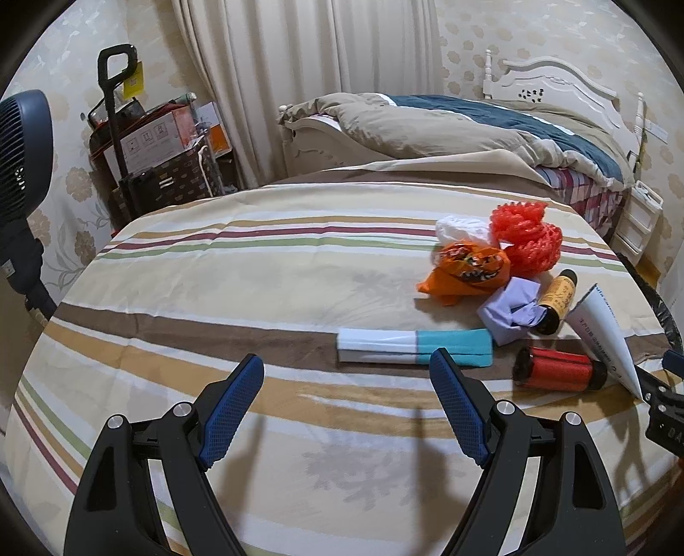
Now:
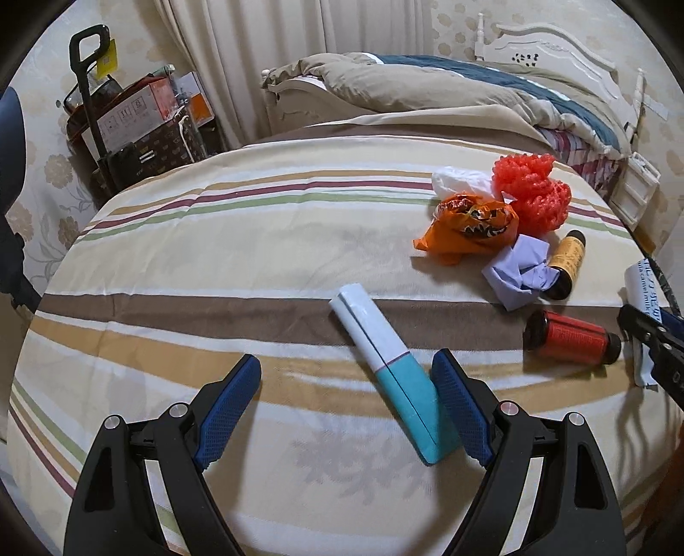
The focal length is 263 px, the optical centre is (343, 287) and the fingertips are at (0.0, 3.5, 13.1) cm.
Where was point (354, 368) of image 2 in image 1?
[360, 392]
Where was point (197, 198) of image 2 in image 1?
[220, 233]
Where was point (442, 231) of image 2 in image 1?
[442, 276]
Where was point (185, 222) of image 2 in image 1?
[209, 254]
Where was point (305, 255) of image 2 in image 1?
[321, 294]
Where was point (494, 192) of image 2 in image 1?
[491, 238]
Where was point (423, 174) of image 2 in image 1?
[428, 221]
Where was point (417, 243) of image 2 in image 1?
[420, 287]
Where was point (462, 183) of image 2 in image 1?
[461, 232]
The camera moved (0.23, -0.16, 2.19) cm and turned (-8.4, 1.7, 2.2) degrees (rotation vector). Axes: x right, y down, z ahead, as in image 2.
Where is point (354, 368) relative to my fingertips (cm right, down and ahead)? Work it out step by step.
Match in image 1: (360, 392)
Lens distortion: too large to triangulate
Estimated depth ≈ 12.0 cm
Right of the camera = (x - centre x) · depth / focal length = (354 - 343) · 12.0 / 263 = 0.5 cm
Down from the camera = (y - centre y) · depth / focal length = (368 - 287) · 12.0 / 263 = 3.7 cm
Offset = (right, down, depth) - fingertips = (0.5, 3.7, 12.0) - (0.0, 3.5, 13.1) = (0.5, 0.2, -1.1) cm
Would the fingertips close on that exact spot? yes
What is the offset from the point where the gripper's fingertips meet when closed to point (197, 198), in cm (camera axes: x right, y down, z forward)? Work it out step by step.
Match in image 1: (220, 233)
Lens distortion: too large to triangulate
Estimated depth ≈ 23.6 cm
Right of the camera ≈ -15.4 cm
Down from the camera ≈ -9.4 cm
Offset = (right, down, depth) - fingertips = (-15.4, -9.4, 23.6) - (0.0, 3.5, 13.1) = (-15.4, -12.9, 10.5) cm
Would the fingertips close on that exact spot? no
